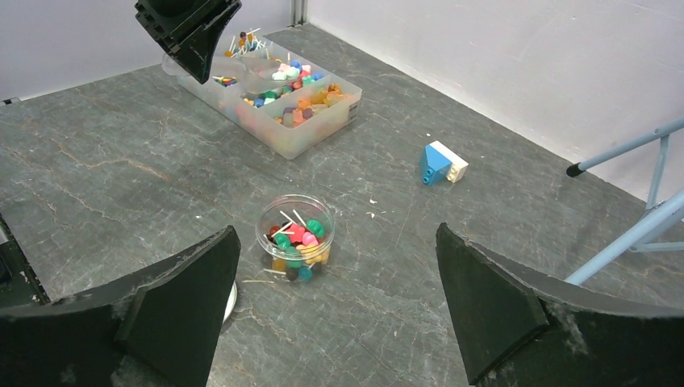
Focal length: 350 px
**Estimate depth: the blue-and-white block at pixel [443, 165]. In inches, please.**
Around 20.0 inches.

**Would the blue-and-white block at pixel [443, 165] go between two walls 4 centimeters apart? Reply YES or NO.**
NO.

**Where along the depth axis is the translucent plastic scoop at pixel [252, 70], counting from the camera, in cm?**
Around 61.7 centimeters.

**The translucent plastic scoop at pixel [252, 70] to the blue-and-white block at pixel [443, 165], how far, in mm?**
Around 370 millimeters.

